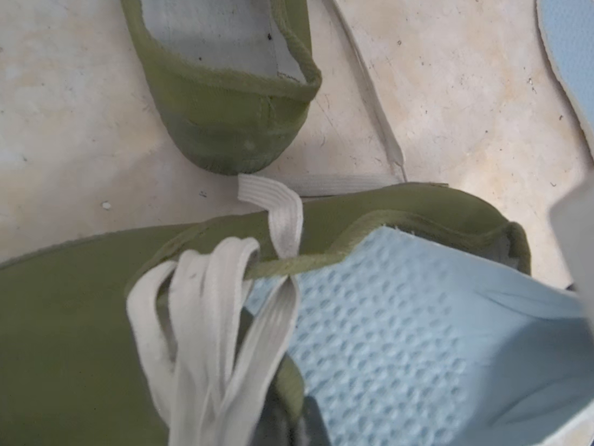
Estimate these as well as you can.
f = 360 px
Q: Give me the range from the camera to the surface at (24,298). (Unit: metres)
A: 0.13 metres.
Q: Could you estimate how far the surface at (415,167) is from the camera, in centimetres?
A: 23 centimetres.
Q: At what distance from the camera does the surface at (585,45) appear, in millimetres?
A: 293 millimetres.
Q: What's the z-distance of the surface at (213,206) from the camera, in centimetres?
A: 18 centimetres.
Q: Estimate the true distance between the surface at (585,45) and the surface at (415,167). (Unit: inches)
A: 8 inches.
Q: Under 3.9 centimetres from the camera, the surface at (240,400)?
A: No.
